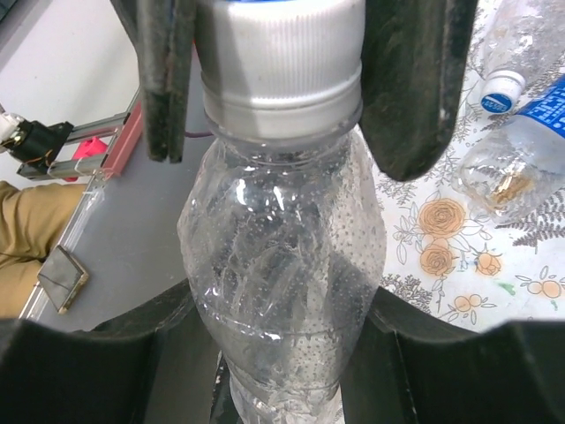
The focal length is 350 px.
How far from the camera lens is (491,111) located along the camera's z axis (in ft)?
1.028

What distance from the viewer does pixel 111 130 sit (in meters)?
0.778

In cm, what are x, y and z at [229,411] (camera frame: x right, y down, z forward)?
(-5.3, 19.7, 34.7)

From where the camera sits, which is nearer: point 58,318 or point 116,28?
point 58,318

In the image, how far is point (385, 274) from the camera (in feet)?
1.058

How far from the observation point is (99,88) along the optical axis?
1.997m

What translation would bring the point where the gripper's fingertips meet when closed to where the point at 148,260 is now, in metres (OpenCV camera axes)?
(-0.200, 0.047, 0.371)

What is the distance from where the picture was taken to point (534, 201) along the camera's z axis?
0.280m

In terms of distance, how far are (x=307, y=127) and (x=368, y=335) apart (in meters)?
0.049

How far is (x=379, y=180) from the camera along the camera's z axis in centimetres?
37.1

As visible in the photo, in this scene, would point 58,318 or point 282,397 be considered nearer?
point 282,397

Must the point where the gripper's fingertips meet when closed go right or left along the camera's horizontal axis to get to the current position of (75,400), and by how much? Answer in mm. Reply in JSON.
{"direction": "left", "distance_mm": 25}

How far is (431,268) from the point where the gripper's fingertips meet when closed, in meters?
0.204

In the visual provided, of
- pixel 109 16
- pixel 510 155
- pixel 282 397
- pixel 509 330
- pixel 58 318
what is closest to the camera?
pixel 509 330

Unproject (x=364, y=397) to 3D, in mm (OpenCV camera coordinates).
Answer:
(19, 43, 82)

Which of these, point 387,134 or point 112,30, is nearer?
point 387,134

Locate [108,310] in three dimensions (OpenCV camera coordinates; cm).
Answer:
(-26.3, 14.2, 51.8)

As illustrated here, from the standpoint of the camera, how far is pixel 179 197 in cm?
55.1

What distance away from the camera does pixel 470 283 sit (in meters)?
0.282

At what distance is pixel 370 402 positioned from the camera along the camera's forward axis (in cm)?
7.6

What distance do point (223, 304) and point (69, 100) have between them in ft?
7.364

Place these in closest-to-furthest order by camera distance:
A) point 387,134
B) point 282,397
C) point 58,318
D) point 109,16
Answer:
point 387,134
point 282,397
point 58,318
point 109,16

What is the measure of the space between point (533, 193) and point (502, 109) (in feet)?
0.264

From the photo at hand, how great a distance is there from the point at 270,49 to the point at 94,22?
2.402 metres

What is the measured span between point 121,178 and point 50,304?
0.259 metres

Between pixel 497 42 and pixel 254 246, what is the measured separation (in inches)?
15.40

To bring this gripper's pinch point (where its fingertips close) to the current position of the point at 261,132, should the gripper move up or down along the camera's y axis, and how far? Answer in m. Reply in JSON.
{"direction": "up", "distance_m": 0.036}
